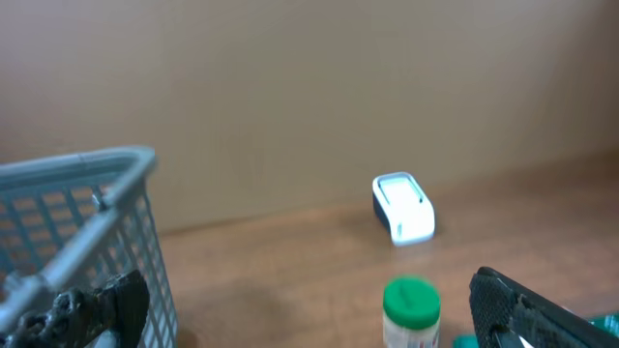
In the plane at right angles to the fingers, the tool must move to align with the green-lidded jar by 0.119m to the right and 0.222m down.
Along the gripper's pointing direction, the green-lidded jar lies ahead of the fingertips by 0.196m.
